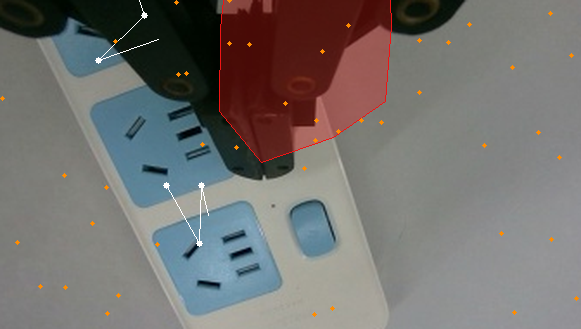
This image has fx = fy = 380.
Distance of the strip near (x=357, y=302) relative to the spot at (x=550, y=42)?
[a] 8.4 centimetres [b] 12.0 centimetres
b
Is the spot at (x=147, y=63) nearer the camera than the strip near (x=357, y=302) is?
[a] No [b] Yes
b
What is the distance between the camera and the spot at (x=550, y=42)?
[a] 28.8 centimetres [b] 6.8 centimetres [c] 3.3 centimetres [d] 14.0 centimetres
d
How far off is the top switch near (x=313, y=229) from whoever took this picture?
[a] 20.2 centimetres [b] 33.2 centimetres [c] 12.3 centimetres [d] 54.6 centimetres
c
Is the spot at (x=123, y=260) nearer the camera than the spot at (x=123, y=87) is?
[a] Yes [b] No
b
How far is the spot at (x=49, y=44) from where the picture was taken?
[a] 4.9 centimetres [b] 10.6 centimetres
b
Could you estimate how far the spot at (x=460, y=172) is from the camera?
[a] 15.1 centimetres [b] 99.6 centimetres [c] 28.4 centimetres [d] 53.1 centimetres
a
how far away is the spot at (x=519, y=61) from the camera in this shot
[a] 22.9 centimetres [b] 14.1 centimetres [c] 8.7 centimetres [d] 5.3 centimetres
b
